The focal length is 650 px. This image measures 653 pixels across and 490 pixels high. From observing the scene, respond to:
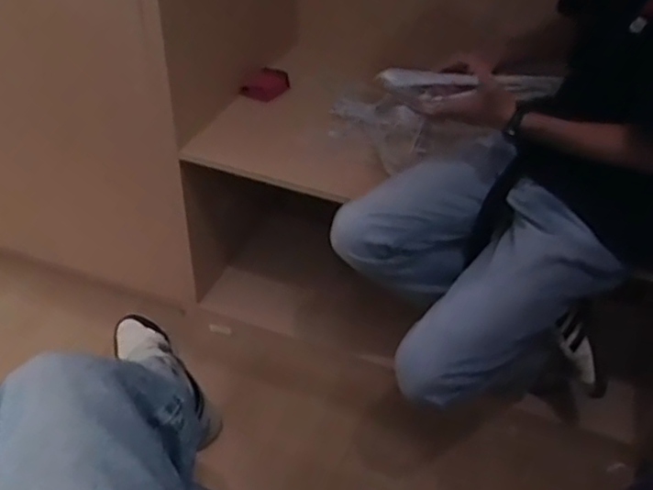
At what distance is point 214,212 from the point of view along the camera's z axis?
1474 mm

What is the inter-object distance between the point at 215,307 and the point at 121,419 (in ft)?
3.49

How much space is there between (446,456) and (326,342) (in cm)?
36.2

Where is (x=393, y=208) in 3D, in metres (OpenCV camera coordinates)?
(0.108, -0.058, 1.046)

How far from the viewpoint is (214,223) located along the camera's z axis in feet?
4.92

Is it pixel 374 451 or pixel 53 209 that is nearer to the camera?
pixel 374 451

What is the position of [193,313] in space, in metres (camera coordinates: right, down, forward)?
(-0.321, 0.165, 1.582)

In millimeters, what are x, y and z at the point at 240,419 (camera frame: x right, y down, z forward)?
(-176, 358, 1340)

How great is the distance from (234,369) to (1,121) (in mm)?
773

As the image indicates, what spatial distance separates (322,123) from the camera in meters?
1.37

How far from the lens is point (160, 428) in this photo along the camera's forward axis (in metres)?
0.58

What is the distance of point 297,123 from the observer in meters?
1.37

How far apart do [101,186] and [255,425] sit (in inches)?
26.58

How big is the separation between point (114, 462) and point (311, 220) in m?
1.06

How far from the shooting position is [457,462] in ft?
4.39

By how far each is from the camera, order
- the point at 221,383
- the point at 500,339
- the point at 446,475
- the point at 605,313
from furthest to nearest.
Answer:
the point at 221,383 → the point at 446,475 → the point at 605,313 → the point at 500,339

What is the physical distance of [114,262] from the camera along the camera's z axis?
1.75 m

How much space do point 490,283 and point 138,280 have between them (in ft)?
3.59

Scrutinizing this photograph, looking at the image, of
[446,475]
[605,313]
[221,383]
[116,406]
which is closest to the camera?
[116,406]

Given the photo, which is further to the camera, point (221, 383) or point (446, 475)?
point (221, 383)

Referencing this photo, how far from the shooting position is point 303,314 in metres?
1.54

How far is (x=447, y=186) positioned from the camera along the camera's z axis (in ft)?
3.48

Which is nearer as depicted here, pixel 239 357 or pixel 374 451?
pixel 374 451
